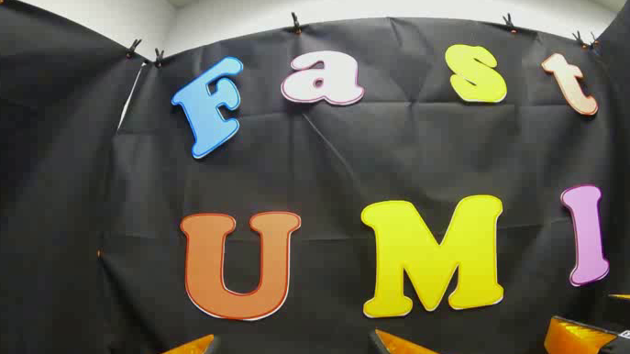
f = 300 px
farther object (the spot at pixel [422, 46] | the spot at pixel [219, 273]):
The spot at pixel [422, 46].
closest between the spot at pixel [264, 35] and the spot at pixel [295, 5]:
The spot at pixel [264, 35].
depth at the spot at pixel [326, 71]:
74 cm.
